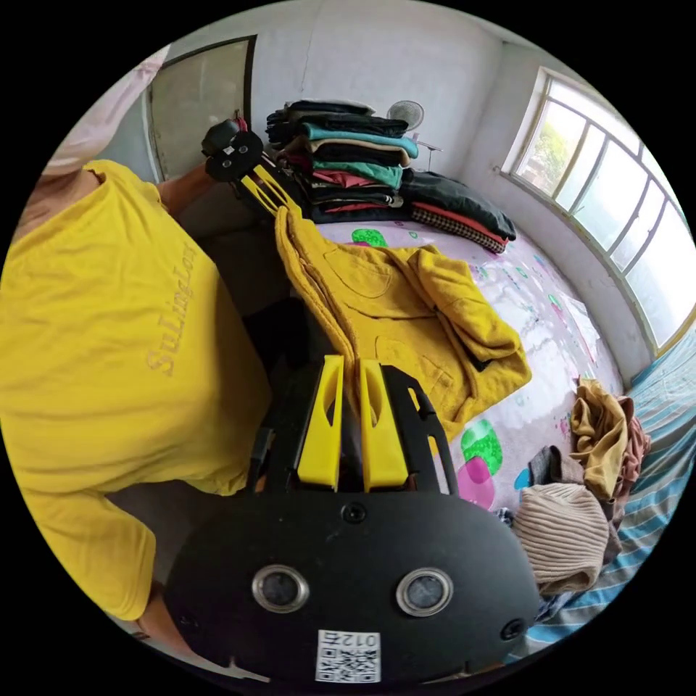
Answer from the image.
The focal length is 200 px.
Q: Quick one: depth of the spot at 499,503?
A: 0.308 metres.
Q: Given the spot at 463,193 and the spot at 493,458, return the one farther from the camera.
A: The spot at 463,193.
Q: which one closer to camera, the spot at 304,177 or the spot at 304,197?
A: The spot at 304,177.
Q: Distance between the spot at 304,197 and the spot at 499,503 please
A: 1.106 metres.
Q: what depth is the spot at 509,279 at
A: 0.735 metres.
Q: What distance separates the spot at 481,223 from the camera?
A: 0.716 metres.
